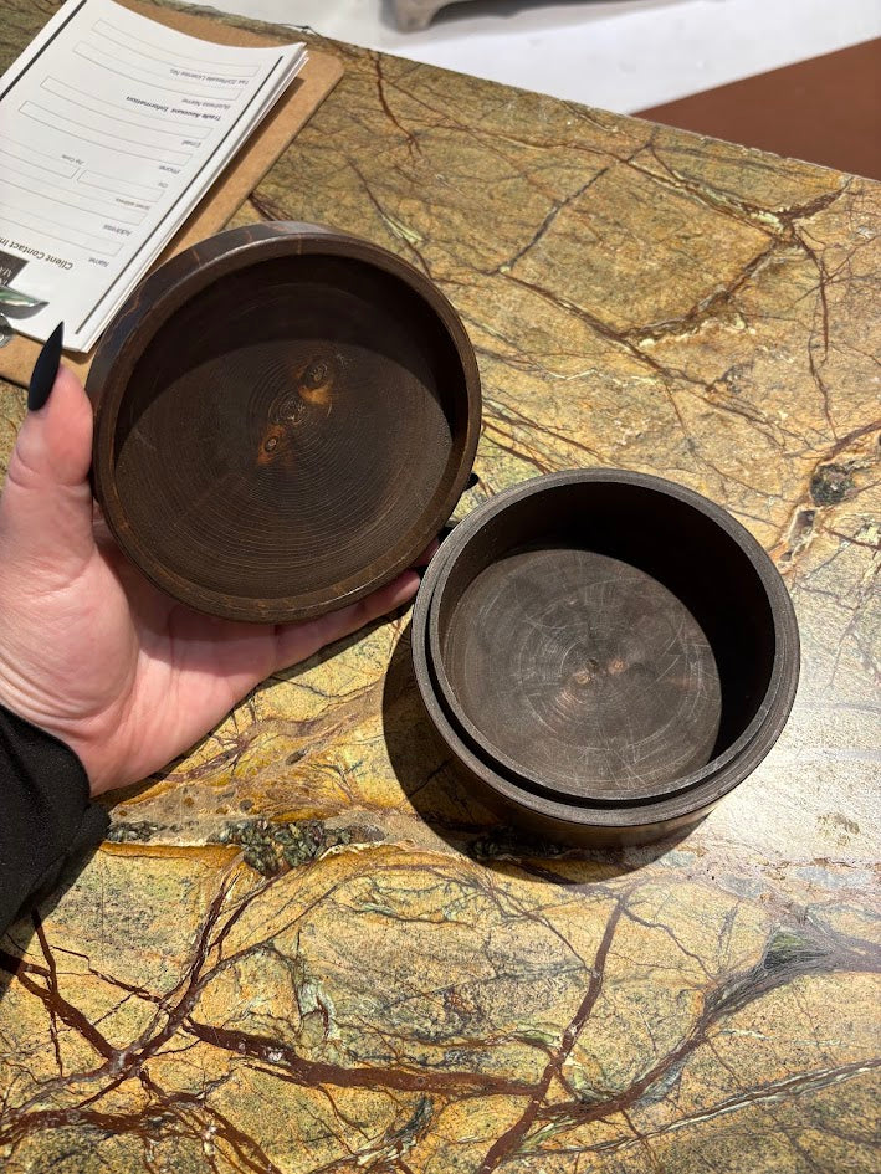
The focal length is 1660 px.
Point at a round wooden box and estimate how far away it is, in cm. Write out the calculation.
Location: (281, 420)
Edges: (158, 584), (404, 263)
Size in pixels = √((404 - 158)² + (584 - 263)²) = 404 px
Actual size ≈ 12.2 cm
Depth = focal length × actual size / size in pixels = 1660 × 12.2 / 404 = 50.1 cm
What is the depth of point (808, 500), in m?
0.58
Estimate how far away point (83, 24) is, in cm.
68.8
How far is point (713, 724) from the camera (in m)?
0.53
